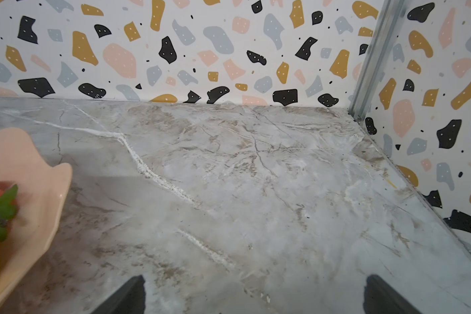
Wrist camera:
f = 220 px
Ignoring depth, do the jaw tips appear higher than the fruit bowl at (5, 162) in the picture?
No.
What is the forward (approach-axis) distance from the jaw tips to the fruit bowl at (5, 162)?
12.1 centimeters ahead.
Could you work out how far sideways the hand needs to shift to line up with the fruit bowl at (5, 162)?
Should be 22.5 centimeters to the left.
